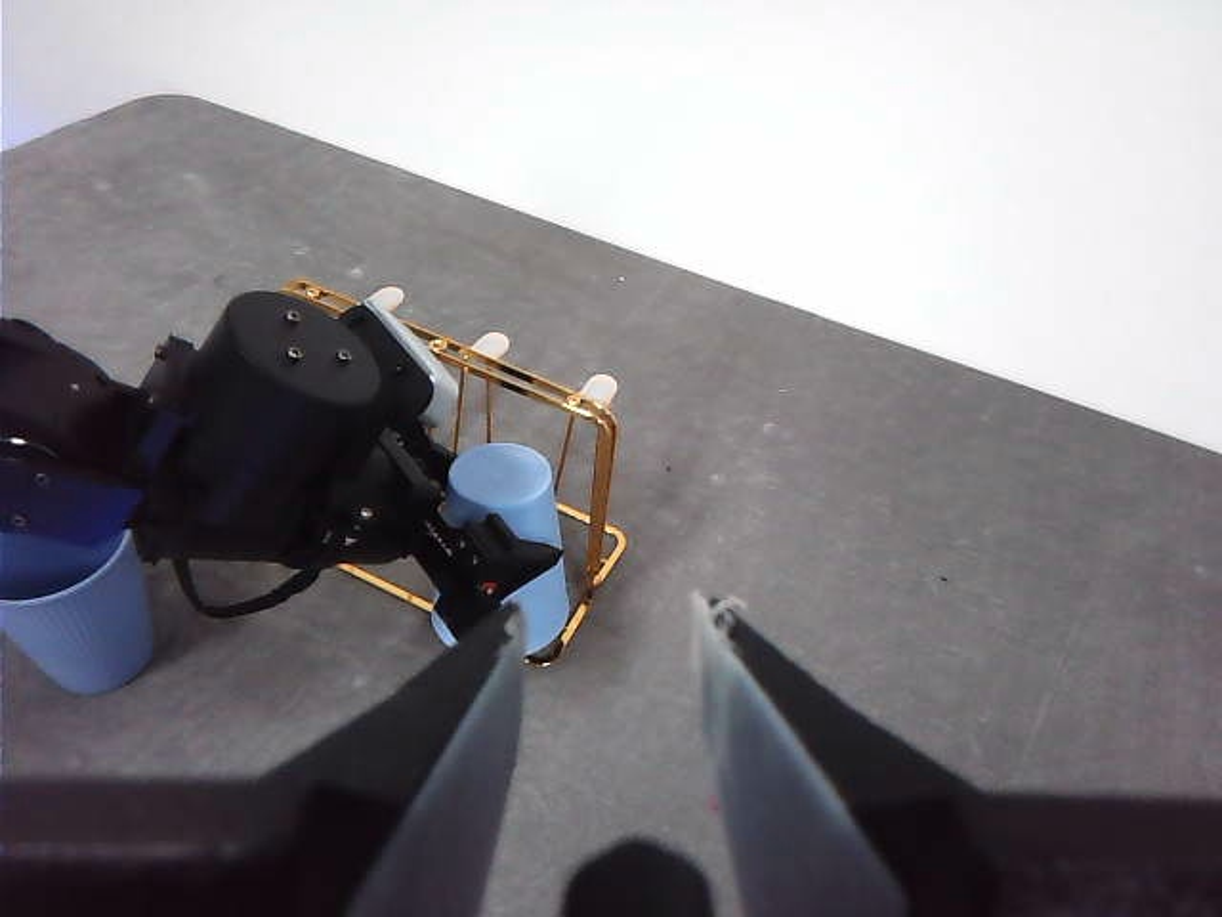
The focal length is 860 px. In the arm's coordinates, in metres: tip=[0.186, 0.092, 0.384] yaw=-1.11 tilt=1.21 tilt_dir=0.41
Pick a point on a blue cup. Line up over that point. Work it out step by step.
Blue cup: pixel (73, 602)
Where the gripper would land: below the image
Error right in the image ≈ -0.236 m
Error up in the image ≈ 0.190 m
Image right, in the arm's axes = (cos(yaw), sin(yaw)) = (cos(-1.11), sin(-1.11)) = (0.445, -0.896)
Image up, in the arm's axes = (-sin(yaw), cos(yaw)) = (0.896, 0.445)
Move = error right × image right + error up × image up = -0.236 × (0.445, -0.896) + 0.190 × (0.896, 0.445) = (0.065, 0.296) m
Target = tip + move = (0.186, 0.092) + (0.065, 0.296) = (0.251, 0.388) m
Distance to move = √(0.065² + 0.296²) = 0.303 m
Already lined up (within 0.02 m)? 0.303 ≥ 0.02, so no
